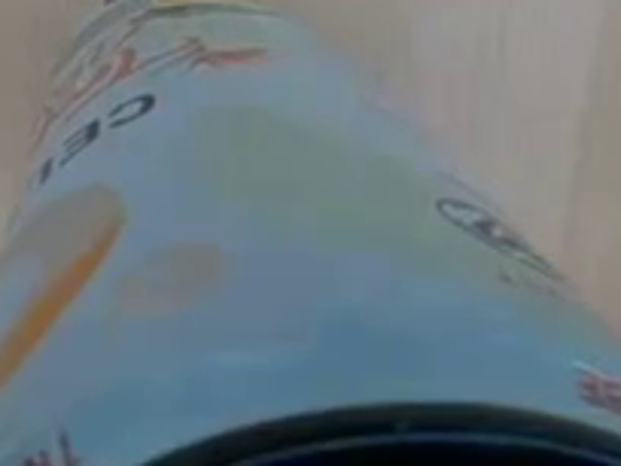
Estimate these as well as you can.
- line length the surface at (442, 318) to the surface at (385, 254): 9 millimetres
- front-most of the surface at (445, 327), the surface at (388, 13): The surface at (445, 327)
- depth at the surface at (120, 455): 61 millimetres
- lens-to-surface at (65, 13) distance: 189 millimetres
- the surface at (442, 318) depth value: 71 millimetres
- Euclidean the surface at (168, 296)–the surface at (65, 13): 131 millimetres
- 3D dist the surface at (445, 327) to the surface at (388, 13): 142 millimetres
